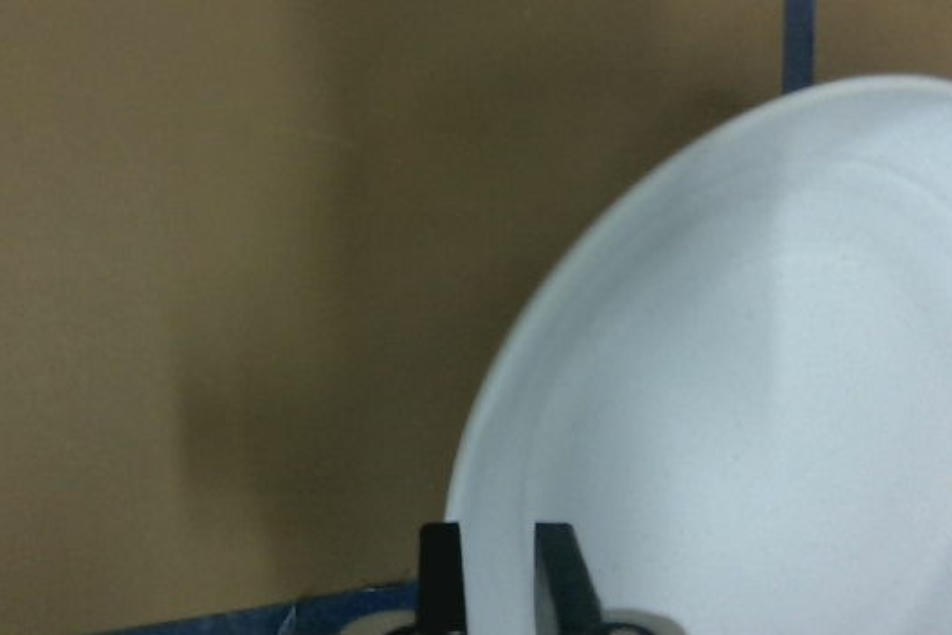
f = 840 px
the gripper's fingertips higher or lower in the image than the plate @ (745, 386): lower
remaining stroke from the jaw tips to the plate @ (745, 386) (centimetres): 5.5
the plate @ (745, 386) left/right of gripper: right
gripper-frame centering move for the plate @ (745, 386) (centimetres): 6.7 to the right, then 2.4 up
